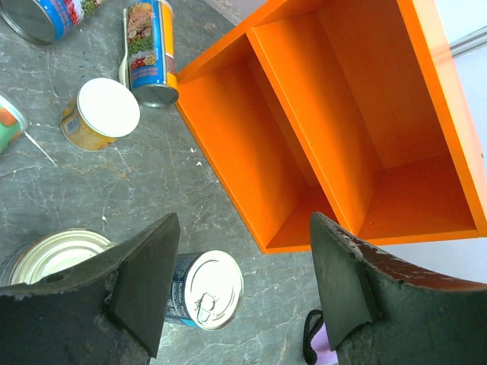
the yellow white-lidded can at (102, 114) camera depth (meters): 0.32
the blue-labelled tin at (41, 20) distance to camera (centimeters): 31
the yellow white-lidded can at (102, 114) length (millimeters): 91
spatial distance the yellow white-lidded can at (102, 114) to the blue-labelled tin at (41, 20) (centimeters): 12
